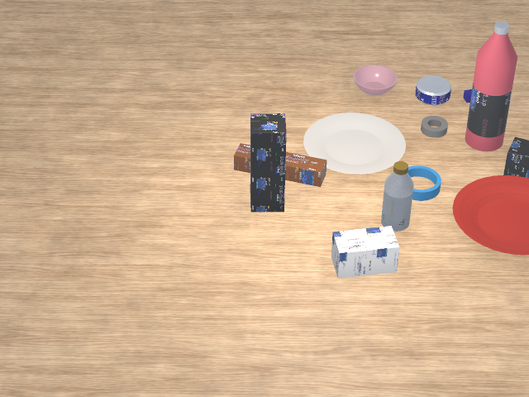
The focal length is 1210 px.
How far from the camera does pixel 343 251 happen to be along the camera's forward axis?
2.404m

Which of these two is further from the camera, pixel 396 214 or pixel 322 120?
pixel 322 120

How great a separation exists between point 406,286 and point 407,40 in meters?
0.922

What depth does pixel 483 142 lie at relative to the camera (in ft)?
9.059

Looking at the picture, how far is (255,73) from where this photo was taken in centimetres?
301.4

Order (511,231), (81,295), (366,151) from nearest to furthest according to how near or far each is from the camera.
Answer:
(81,295) < (511,231) < (366,151)

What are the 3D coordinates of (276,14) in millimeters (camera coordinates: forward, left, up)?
(3231, -32, 492)

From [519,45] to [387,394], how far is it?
4.153ft

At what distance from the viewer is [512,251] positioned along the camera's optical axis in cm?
248.2

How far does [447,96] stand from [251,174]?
0.631 metres

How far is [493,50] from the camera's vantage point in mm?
2625

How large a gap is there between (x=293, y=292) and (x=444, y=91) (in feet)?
2.486

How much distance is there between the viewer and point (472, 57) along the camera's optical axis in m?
3.079

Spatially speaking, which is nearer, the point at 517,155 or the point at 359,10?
the point at 517,155

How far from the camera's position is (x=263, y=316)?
2.361 m

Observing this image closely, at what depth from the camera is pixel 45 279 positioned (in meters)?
2.435

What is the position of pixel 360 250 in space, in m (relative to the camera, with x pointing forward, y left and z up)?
(2.408, -0.192, -0.103)
